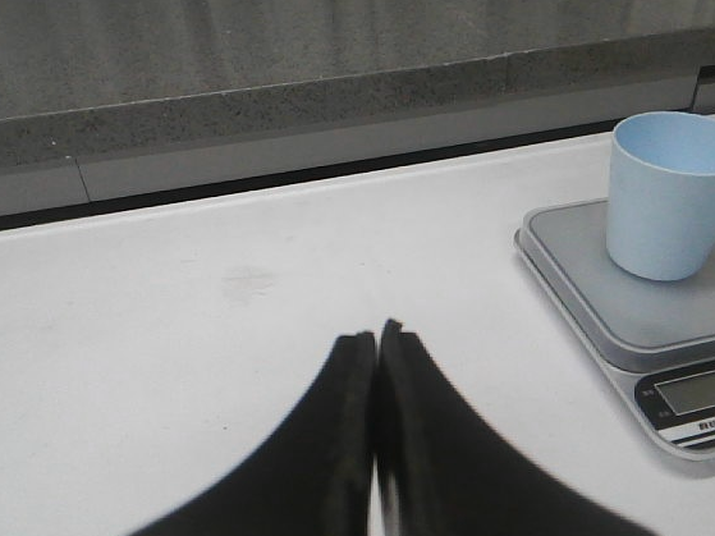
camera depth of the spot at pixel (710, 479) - 31.5 centimetres
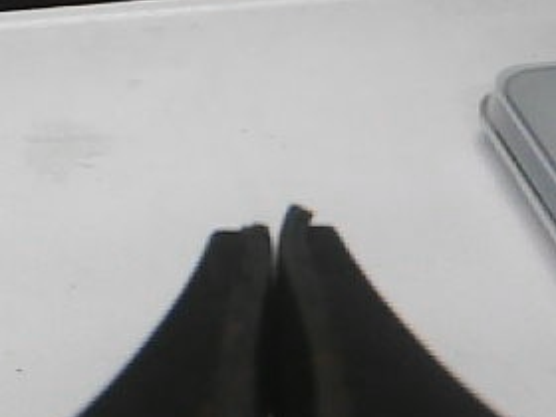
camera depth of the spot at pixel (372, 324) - 9.5 centimetres
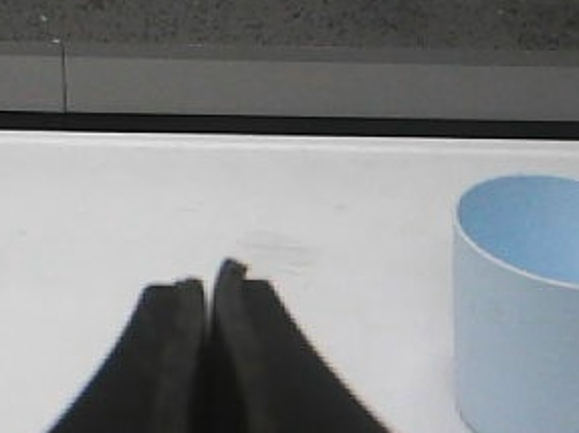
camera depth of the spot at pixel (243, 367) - 9.8 centimetres
